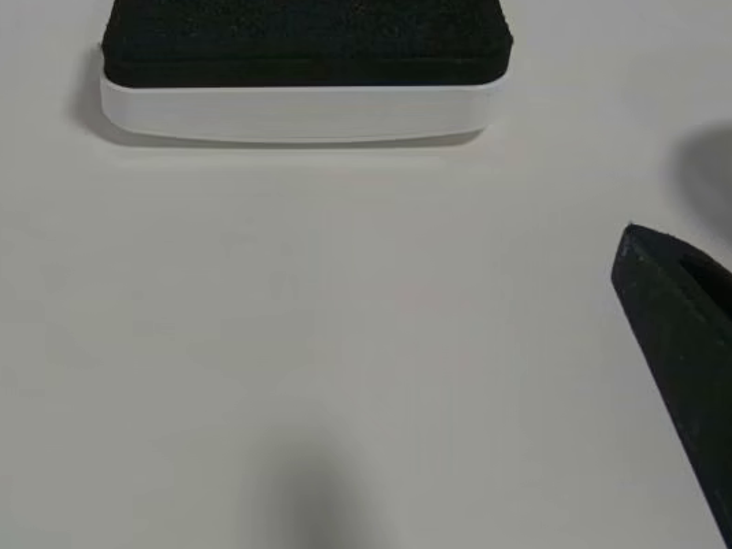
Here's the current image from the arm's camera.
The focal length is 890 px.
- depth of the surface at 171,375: 262 mm
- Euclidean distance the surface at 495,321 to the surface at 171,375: 102 mm
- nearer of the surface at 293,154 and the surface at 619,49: the surface at 293,154
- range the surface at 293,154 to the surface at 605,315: 125 mm
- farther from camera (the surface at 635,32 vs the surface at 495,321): the surface at 635,32
